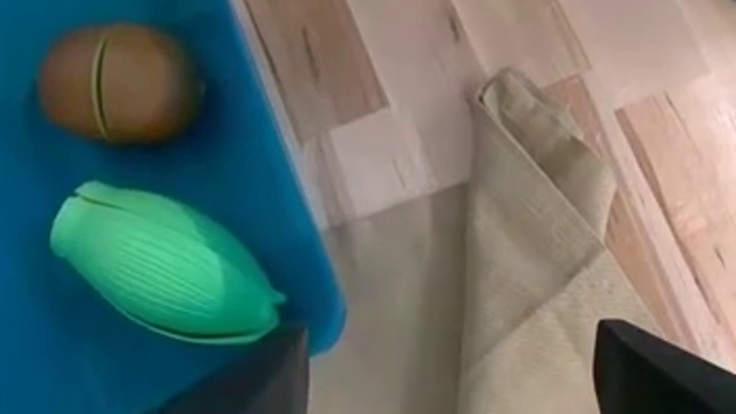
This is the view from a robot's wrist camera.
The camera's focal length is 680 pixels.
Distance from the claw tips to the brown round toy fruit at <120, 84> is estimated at 20 centimeters.
